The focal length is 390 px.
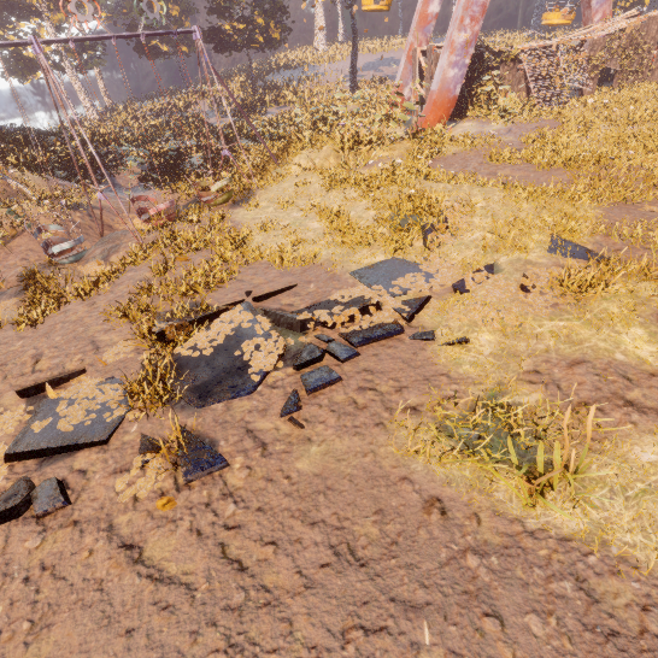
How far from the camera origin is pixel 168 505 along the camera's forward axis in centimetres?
399

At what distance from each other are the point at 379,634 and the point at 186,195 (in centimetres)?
1875

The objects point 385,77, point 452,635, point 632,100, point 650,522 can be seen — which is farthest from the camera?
point 385,77

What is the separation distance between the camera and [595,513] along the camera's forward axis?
14.8 ft

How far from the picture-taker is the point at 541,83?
21.6 metres

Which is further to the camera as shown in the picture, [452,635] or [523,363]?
[523,363]

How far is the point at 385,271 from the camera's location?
31.3ft

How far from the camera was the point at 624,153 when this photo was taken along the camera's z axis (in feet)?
48.3

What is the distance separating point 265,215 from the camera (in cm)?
1415

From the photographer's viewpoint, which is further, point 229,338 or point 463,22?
point 463,22

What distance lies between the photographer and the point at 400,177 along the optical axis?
13.8m

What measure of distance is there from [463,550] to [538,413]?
2.35 m

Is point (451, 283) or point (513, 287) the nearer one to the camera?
point (513, 287)

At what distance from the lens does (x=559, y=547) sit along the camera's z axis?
422 centimetres

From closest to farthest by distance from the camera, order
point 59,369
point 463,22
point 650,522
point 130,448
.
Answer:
point 650,522 < point 130,448 < point 59,369 < point 463,22

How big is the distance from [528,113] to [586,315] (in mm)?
18069

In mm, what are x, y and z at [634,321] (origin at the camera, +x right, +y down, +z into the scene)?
(5071, -152, 6688)

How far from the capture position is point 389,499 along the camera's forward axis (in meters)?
4.91

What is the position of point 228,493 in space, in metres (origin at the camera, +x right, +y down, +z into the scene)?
(-1.36, 2.18, 5.19)

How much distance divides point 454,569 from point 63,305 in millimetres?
11121

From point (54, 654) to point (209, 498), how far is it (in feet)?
6.56

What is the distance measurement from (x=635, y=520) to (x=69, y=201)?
20.5 metres

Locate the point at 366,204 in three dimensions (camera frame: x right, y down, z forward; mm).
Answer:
(1263, -4281, 13046)
